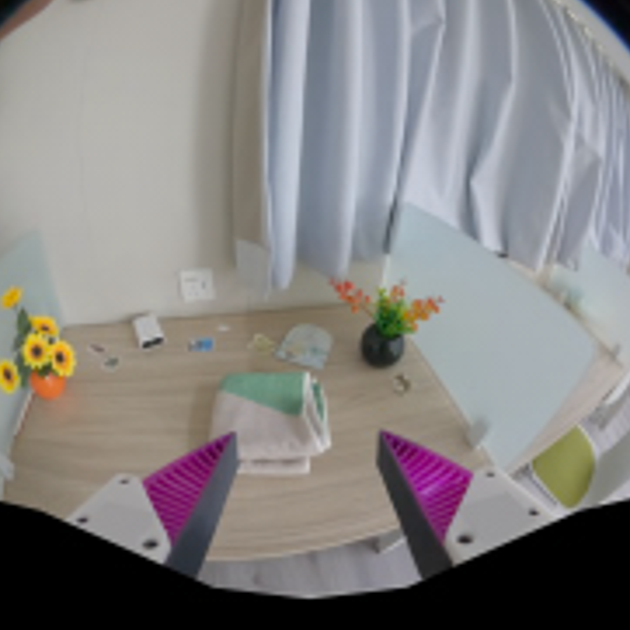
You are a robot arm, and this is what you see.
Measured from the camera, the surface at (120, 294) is 0.696 m away.
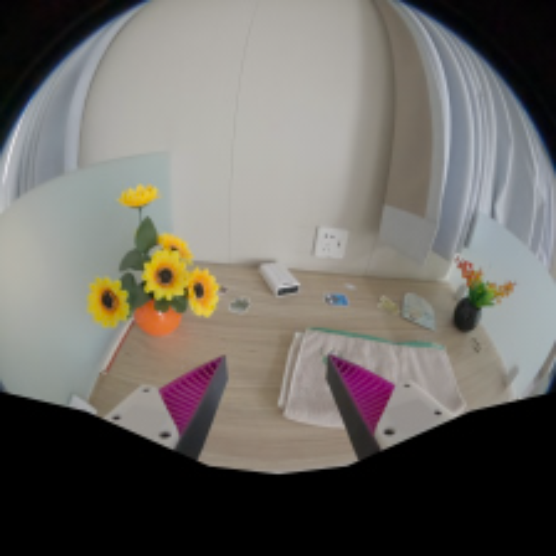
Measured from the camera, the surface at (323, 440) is 0.241 m away.
